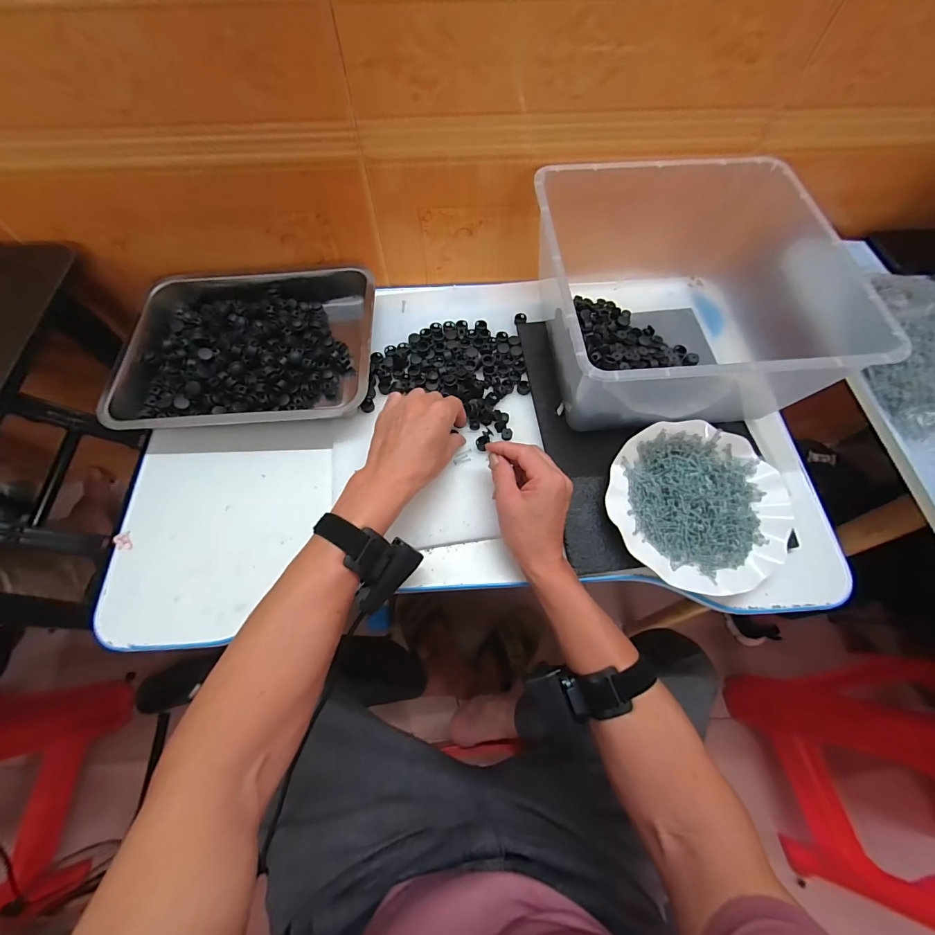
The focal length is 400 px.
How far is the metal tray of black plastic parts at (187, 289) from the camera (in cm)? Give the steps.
Edge pixels: (117, 363), (371, 349)
True size ≈ 33.0 cm
Size in the image = √((371 − 117)² + (363 − 349)²) = 254 px
Distance from the camera = focal length × true size ÷ size in the image = 400 × 33.0 ÷ 254 = 52.0 cm
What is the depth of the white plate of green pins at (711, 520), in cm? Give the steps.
Edge pixels: (605, 508), (793, 508)
True size ≈ 20.3 cm
Size in the image = 793 − 605 = 188 px
Distance from the camera = focal length × true size ÷ size in the image = 400 × 20.3 ÷ 188 = 43.2 cm
